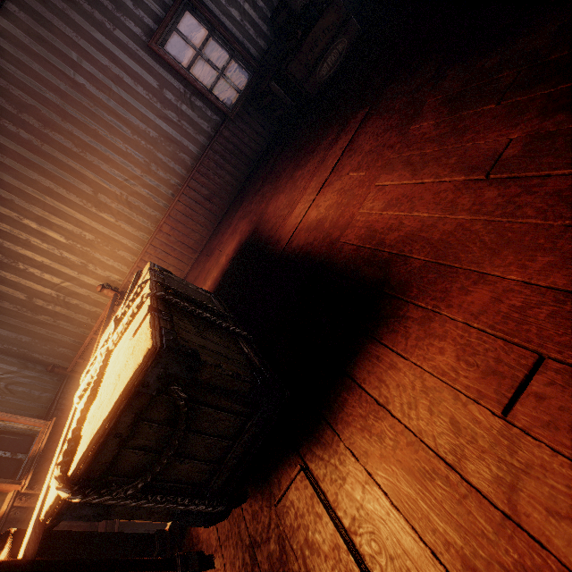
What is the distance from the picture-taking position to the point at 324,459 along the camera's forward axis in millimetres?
1382

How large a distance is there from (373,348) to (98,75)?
5.50 meters

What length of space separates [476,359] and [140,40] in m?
5.96

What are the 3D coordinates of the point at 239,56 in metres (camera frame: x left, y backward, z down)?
(0.79, -4.94, -3.96)

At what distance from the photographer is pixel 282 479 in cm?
151

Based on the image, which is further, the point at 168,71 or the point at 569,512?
the point at 168,71

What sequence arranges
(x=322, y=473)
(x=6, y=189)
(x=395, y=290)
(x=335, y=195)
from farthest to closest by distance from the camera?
(x=6, y=189), (x=335, y=195), (x=395, y=290), (x=322, y=473)

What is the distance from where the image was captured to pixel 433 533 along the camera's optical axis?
0.95m

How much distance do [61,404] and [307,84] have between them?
6068 millimetres

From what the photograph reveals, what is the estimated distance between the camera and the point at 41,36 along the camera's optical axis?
3.92 meters

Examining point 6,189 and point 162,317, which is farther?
point 6,189

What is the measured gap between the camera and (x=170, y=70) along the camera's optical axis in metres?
4.61

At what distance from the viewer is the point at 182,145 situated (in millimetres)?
4957

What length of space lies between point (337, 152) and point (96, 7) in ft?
14.1

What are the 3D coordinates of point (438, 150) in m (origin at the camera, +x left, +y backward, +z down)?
(-0.96, -1.80, -0.85)

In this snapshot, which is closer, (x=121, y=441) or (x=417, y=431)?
(x=417, y=431)

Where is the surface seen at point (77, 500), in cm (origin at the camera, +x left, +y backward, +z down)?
(96, -131, 99)

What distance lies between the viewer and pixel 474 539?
871 mm

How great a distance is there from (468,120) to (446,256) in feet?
3.19

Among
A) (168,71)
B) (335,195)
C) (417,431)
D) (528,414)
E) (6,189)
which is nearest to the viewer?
(528,414)

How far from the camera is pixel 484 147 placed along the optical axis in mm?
1540

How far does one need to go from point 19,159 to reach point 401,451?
5.83m

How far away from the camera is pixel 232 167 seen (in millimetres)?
5359
